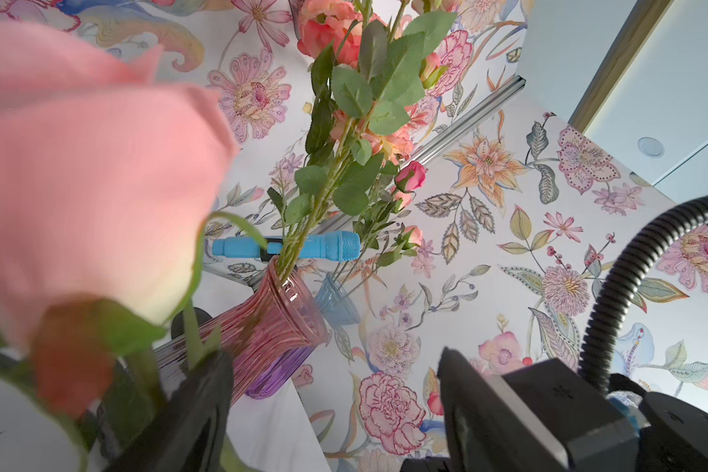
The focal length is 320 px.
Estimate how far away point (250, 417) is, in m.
0.51
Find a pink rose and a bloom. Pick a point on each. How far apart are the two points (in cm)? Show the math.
Pink rose: pixel (393, 414), depth ≈ 71.2 cm
Bloom: pixel (253, 93), depth ≈ 49.4 cm
Difference across the image ≈ 65.9 cm
Depth difference = 71.2 - 49.4 = 21.8 cm
Total distance = √(difference across the image² + depth difference²) = √(65.9² + 21.8²) = 69.4 cm
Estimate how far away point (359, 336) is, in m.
0.80
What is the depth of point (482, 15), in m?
0.68
